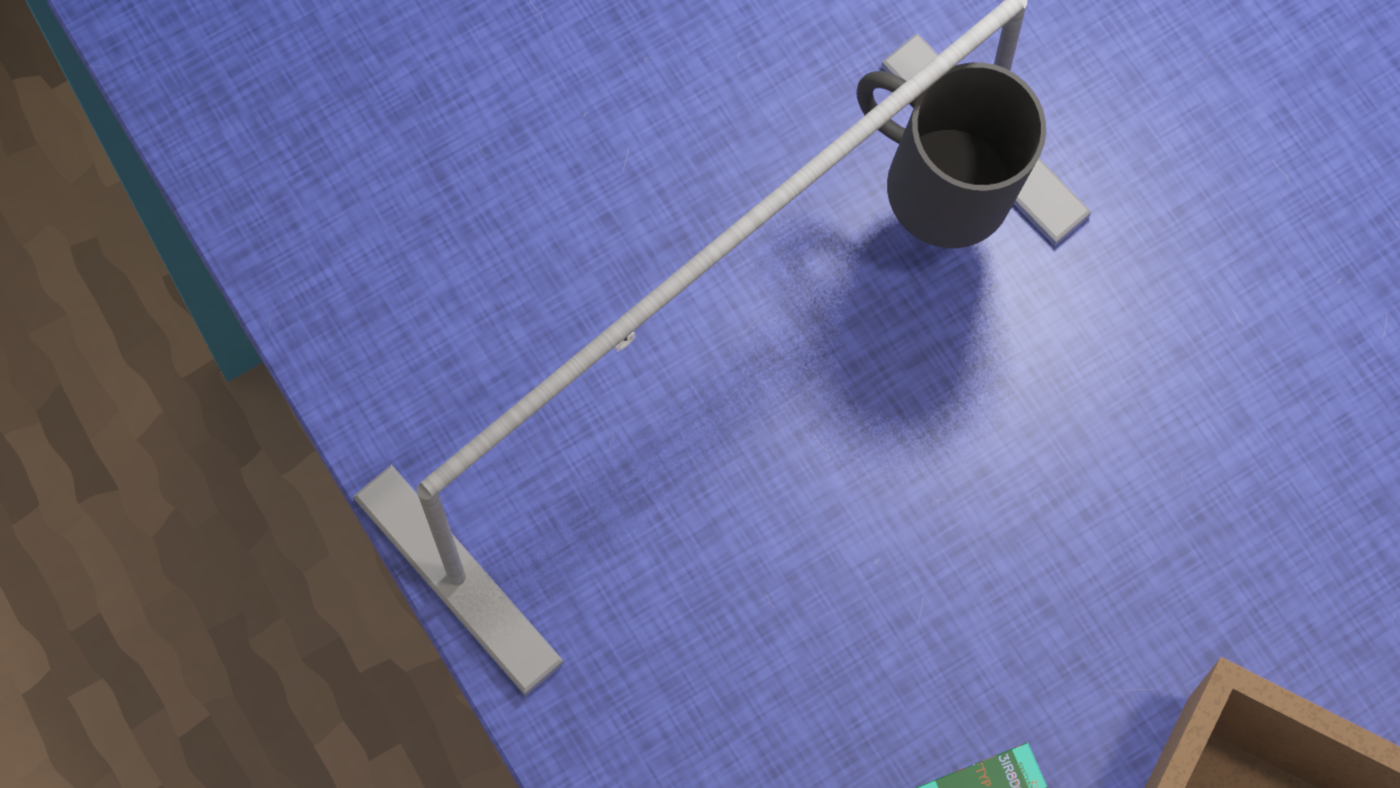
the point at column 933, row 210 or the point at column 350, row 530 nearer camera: The point at column 933, row 210
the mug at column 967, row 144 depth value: 1.77 meters
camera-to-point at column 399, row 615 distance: 2.67 meters
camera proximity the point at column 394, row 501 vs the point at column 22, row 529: The point at column 394, row 501
